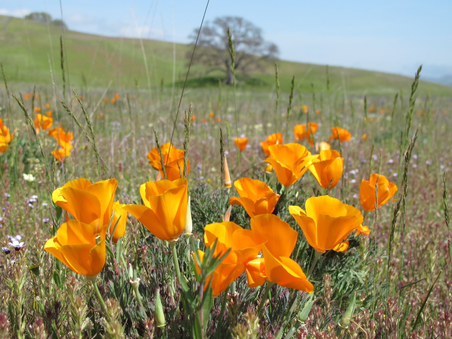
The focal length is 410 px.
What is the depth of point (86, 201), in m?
0.263
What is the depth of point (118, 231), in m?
0.304
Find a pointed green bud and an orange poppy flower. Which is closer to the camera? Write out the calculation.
Pointed green bud: at (188, 221), depth ~ 29.8 cm
Orange poppy flower: at (276, 256), depth ~ 26.0 cm
Compare the depths: 26.0 < 29.8
Closer to the camera: orange poppy flower
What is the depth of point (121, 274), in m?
0.310
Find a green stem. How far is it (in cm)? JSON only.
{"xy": [223, 308], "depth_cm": 26.0}
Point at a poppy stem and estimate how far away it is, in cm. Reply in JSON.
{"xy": [175, 260], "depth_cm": 26.9}
